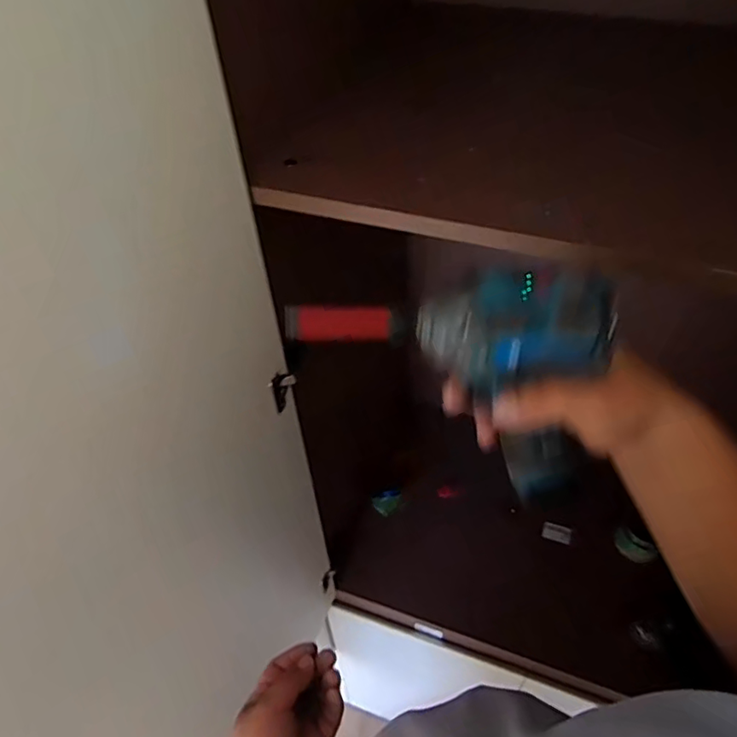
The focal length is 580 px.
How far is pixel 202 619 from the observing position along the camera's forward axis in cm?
68.4

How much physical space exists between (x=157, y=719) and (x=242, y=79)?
29.00 inches

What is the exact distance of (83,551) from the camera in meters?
0.533

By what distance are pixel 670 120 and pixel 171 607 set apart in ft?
2.930

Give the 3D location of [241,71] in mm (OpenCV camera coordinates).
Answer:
(-155, -363, 713)

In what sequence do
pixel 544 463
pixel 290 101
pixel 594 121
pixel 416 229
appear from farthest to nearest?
pixel 594 121 → pixel 290 101 → pixel 416 229 → pixel 544 463

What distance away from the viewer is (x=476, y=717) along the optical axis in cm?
43.3

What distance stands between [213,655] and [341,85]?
0.715 metres

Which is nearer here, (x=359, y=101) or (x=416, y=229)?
(x=416, y=229)

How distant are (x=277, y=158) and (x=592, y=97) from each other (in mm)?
484

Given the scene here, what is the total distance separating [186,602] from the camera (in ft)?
2.171

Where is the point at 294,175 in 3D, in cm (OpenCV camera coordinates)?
(-9.5, -25.0, 75.5)

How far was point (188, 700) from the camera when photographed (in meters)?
0.662

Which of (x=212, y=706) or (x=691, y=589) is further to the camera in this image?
(x=212, y=706)

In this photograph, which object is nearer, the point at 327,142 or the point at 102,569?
the point at 102,569

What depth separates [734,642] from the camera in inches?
16.02

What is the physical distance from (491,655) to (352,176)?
1024 millimetres

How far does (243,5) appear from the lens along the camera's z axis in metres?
0.684

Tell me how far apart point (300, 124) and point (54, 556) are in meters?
0.563

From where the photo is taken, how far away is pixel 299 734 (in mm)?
535

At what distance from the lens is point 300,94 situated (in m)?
0.732

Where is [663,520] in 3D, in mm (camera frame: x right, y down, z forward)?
(213, 110, 421)

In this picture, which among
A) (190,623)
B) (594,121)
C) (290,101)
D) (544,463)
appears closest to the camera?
(544,463)
